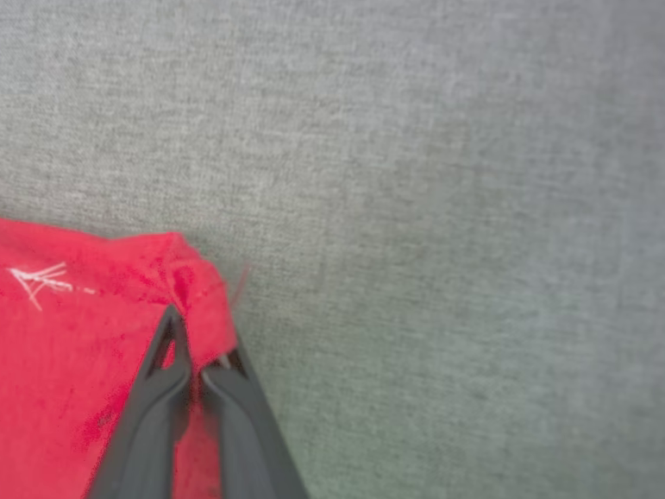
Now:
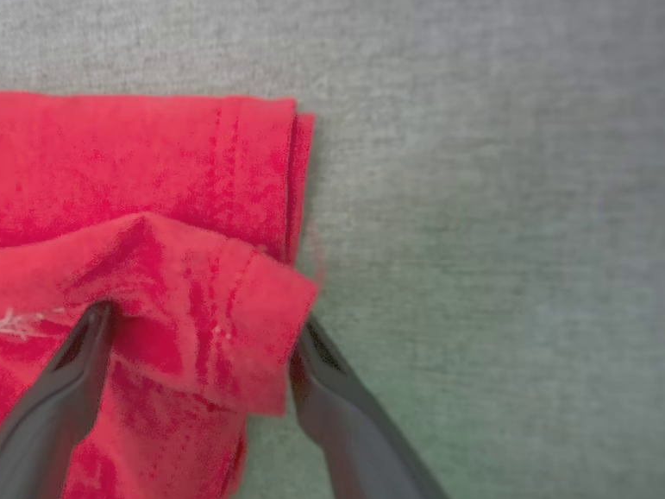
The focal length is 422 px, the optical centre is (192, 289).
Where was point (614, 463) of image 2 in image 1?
out of view
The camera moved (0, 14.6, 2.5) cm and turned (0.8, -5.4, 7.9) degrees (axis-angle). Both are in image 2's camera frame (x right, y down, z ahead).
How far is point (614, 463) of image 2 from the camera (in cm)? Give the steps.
In image 1: out of view, so can't triangulate
Estimated depth ≈ 8.6 cm
